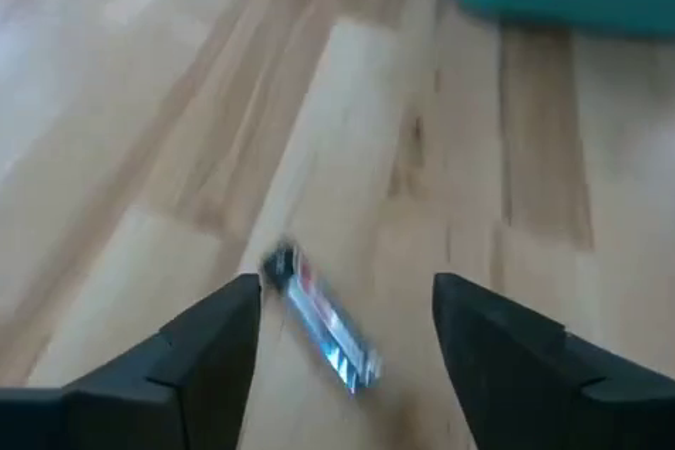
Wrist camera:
camera to the single battery distance pls
I need it in centimeters. Just the number. 14.8
How far across, left or right, is the single battery from the jaws? I need it in centimeters. Just the number. Positive means right. -0.6
Tell me the up/down offset of the single battery relative to the end effector's line of sight in the wrist image. I need it in centimeters. Just the number. Positive means up. -2.7
